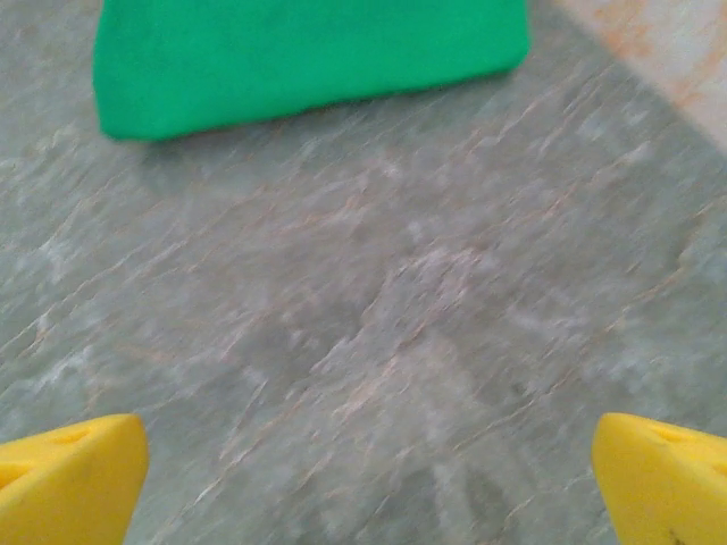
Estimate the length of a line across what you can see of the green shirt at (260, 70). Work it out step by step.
Real size: about 23.9 cm
Opposite edges: (92, 70), (507, 70)
Size in pixels = 507 - 92 = 415 px
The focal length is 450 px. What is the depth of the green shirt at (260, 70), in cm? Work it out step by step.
Depth = focal length * real size / size in pixels = 450 * 23.9 / 415 = 25.9 cm
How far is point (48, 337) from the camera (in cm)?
21.2
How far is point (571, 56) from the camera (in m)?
0.280
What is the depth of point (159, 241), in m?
0.234
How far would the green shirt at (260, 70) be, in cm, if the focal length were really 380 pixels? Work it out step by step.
Depth = focal length * real size / size in pixels = 380 * 23.9 / 415 = 21.9 cm
